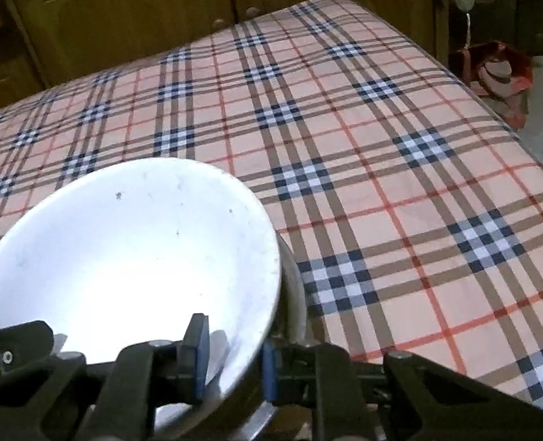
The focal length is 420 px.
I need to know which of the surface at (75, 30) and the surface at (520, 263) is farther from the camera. the surface at (75, 30)
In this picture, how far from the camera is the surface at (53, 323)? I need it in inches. 7.0 in
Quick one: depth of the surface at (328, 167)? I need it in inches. 12.3 in
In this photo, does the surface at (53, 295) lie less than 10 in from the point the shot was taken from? yes
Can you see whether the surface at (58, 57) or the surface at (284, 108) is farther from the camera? the surface at (58, 57)
